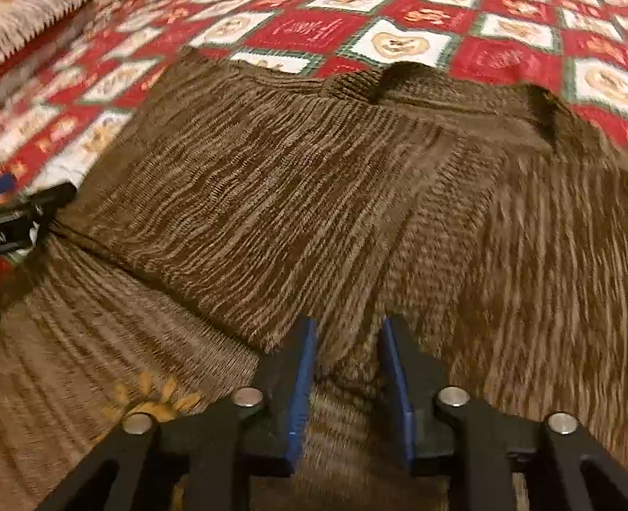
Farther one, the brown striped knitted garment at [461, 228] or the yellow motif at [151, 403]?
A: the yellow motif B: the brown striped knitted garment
B
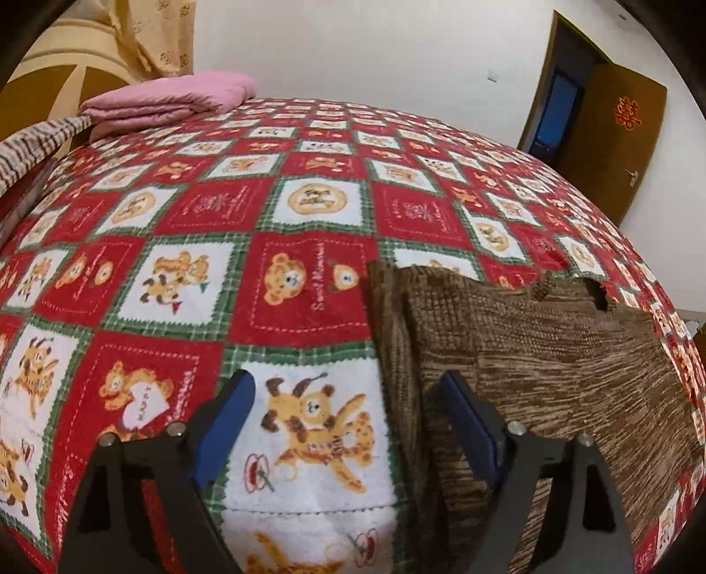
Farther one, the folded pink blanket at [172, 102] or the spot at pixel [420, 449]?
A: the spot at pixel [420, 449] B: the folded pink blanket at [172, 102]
B
